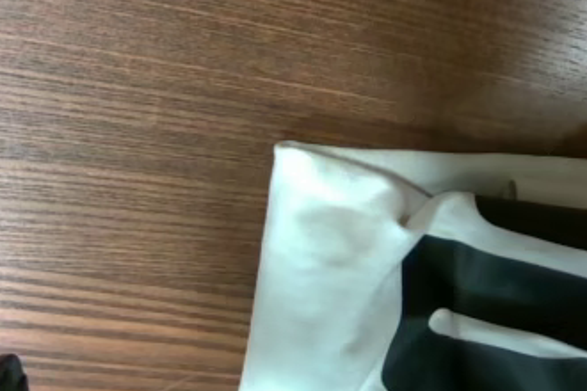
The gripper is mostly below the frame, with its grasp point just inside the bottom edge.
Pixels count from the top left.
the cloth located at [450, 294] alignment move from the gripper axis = right: 4.1 cm and down: 3.2 cm
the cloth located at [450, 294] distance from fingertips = 8.5 cm
